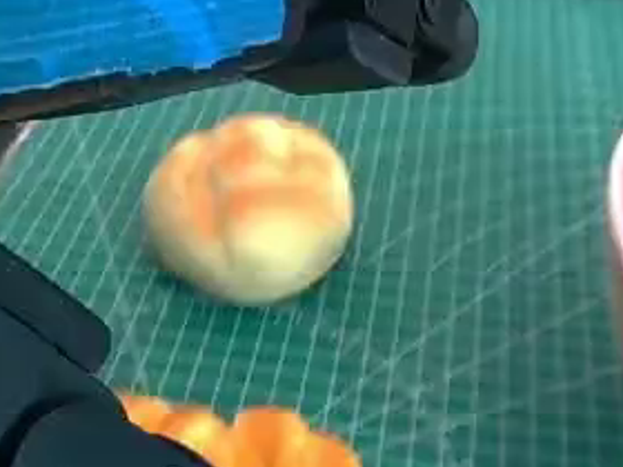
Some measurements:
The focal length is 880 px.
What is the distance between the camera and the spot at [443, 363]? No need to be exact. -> Depth: 31cm.
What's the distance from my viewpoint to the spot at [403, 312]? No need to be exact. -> Depth: 33cm.
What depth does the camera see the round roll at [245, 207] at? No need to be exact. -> Somewhere near 31cm.
